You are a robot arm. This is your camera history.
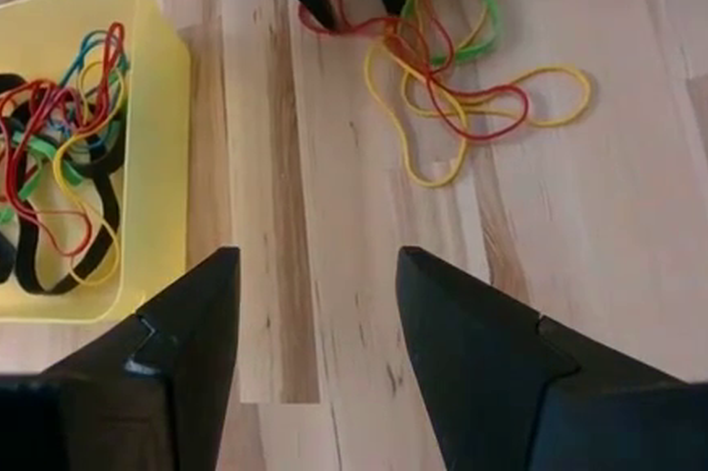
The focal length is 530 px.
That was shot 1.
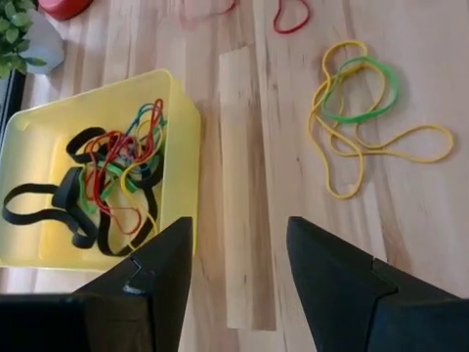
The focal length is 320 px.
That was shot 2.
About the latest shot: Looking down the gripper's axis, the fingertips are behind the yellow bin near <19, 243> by 23.9 cm.
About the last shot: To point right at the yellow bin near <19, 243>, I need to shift 25.6 cm to the left and 15.3 cm down.
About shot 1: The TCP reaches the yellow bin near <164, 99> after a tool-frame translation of 7.6 cm to the left, 0.0 cm up and 19.4 cm forward.
